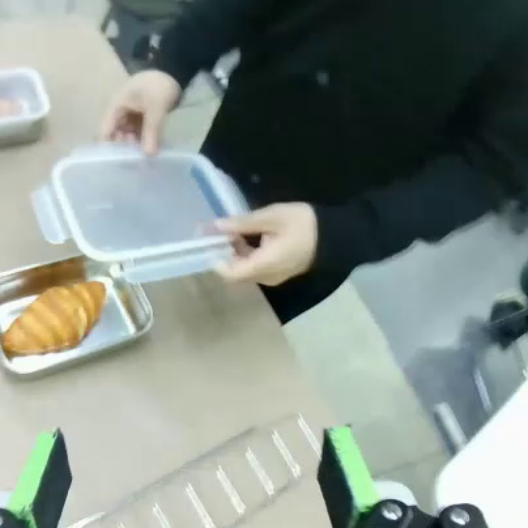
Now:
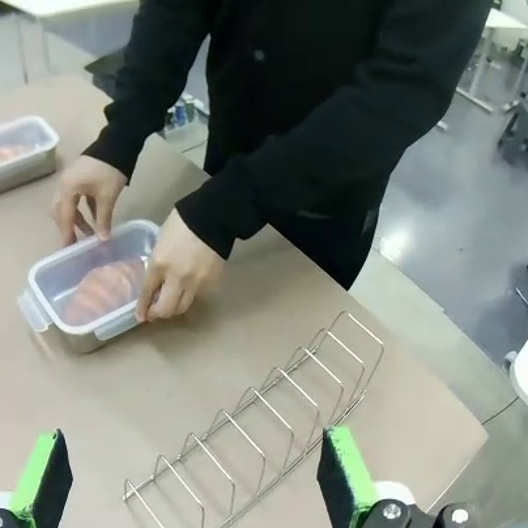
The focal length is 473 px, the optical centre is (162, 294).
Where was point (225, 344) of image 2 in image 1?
[170, 404]
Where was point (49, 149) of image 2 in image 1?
[35, 118]
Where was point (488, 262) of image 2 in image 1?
[444, 307]
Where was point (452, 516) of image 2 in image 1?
on the gripper
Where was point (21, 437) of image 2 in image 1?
out of view
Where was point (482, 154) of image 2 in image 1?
hidden
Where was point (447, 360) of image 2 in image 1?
[376, 394]
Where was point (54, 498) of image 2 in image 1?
on the gripper
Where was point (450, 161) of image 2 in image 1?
hidden
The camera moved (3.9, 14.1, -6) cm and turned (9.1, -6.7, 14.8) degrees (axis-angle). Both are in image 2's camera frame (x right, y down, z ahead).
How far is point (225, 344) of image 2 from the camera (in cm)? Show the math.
Match in image 1: (170, 404)
Lens distortion: small
With the camera's turn undone = (170, 404) rotated by (-9.1, 6.7, -14.8) degrees = (267, 475)
Disparity in y = 475 - 344 = 131 px
Pixels from centre = 475 - 294 = 181 px
Depth = (focal length × move down - pixels from centre × move ahead) / disparity = (473 × 14.1 - 181 × (-6)) / 131 = (6669.3 - (-1086)) / 131 = 7755.3 / 131 = 59.2 cm
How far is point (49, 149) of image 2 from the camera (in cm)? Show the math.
Match in image 1: (35, 118)
Lens distortion: too large to triangulate
Estimated depth ≈ 78.0 cm
